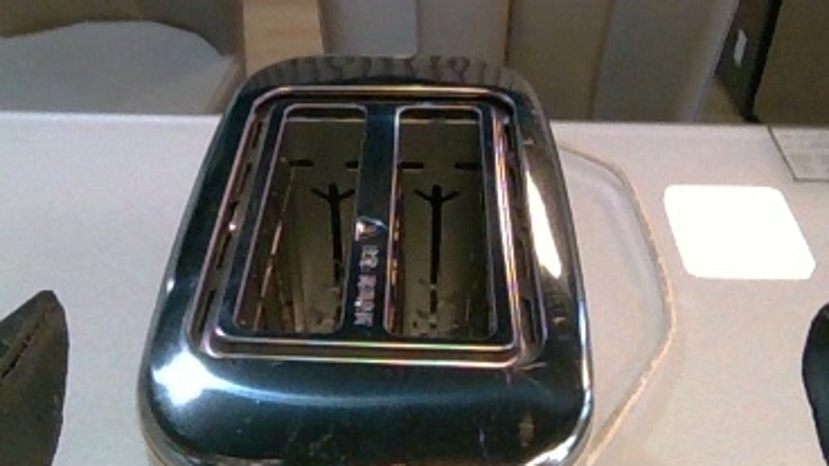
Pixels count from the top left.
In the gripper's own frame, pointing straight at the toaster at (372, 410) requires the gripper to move down.
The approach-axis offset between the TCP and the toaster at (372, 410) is 4.9 inches.
